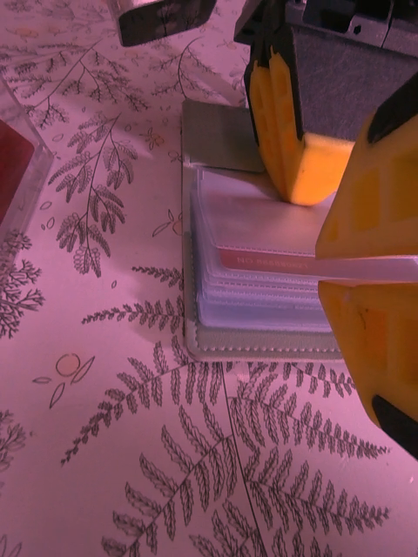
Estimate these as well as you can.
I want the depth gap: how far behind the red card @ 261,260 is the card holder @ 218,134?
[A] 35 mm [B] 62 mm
B
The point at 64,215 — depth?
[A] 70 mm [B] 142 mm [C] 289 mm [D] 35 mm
B
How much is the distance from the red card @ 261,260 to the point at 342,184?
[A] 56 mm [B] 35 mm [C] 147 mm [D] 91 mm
A
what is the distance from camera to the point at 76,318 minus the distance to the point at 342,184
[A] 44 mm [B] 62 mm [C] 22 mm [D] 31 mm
A
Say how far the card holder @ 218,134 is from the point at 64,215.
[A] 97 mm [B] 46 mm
A
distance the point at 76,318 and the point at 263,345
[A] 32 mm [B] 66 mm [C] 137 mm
B
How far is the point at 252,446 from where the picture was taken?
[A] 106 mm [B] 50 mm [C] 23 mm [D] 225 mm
A
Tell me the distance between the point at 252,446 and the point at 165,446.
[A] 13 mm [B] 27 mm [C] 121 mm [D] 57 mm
B
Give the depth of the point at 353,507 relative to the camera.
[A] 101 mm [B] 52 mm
A
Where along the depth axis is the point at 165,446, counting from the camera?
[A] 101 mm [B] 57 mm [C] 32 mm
A
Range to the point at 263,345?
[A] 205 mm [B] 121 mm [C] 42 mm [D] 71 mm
B
